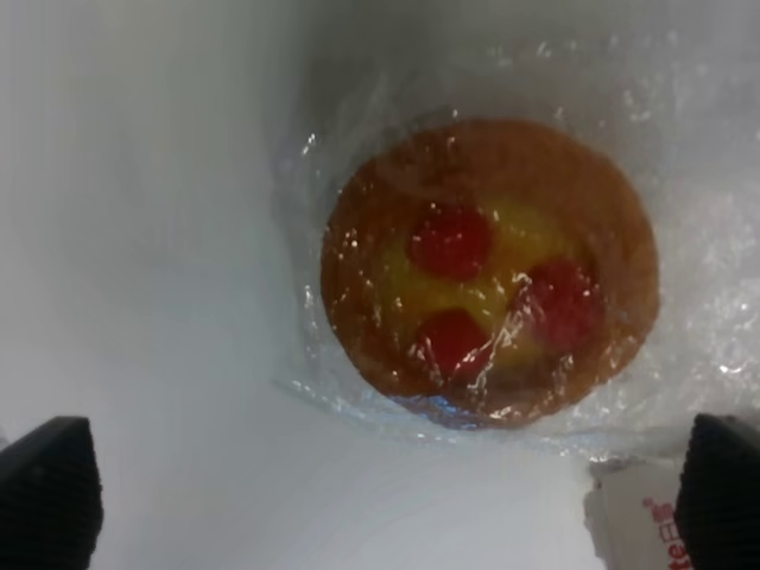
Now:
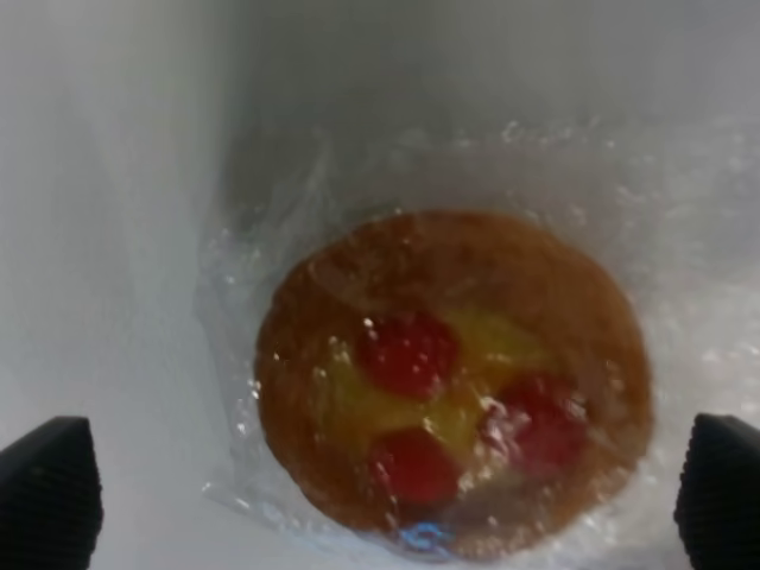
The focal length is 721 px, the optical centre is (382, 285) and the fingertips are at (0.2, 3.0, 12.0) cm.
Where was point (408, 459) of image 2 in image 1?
[449, 332]
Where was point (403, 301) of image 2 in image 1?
[450, 192]
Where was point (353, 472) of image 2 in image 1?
[403, 344]
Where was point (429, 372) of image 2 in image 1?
[469, 254]
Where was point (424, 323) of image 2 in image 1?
[467, 211]
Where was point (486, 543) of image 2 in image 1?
[512, 408]
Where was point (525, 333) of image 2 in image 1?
[551, 219]
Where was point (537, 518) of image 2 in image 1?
[558, 384]
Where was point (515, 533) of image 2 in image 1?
[539, 399]
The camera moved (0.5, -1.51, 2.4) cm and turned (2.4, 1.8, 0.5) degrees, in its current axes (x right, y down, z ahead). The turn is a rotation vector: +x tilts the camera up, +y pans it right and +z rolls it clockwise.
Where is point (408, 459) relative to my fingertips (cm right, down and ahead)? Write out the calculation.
Match in image 1: (449, 332)
Lens distortion: small
Corrected for the turn = (449, 332) rotated by (-2.4, -1.8, -0.5) degrees = (427, 362)
Parallax in y = 362 − 459 = -97 px
Pixels from centre = 362 − 285 = 77 px
Depth = (focal length × move down − pixels from centre × move ahead) / parallax = (721 × (-1.51) − 77 × 2.4) / (-97) = (-1088.71 − 184.8) / (-97) = -1273.51 / (-97) = 13.1 cm
Right of the camera = (x − centre x) × depth / focal length = (408 − 382) × 13.1 / 721 = 0.5 cm
Down from the camera = (y − centre y) × depth / focal length = (459 − 285) × 13.1 / 721 = 3.2 cm
Offset = (right, down, depth) − fingertips = (0.5, 3.2, 13.1) − (0.2, 3.0, 12.0) = (0.3, 0.2, 1.1) cm
If I closed now, would that point be between the fingertips? maybe
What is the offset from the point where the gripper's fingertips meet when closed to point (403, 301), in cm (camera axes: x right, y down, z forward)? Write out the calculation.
Match in image 1: (450, 192)
Lens distortion: small
Corrected for the turn = (450, 192) rotated by (-2.4, -1.8, -0.5) degrees = (426, 222)
Parallax in y = 222 − 301 = -79 px
Pixels from centre = 222 − 285 = -63 px
Depth = (focal length × move down − pixels from centre × move ahead) / parallax = (721 × (-1.51) − (-63) × 2.4) / (-79) = (-1088.71 − (-151.2)) / (-79) = -937.51 / (-79) = 11.9 cm
Right of the camera = (x − centre x) × depth / focal length = (403 − 382) × 11.9 / 721 = 0.3 cm
Down from the camera = (y − centre y) × depth / focal length = (301 − 285) × 11.9 / 721 = 0.3 cm
Offset = (right, down, depth) − fingertips = (0.3, 0.3, 11.9) − (0.2, 3.0, 12.0) = (0.1, -2.7, -0.1) cm
If I closed now, would that point be between the fingertips? no
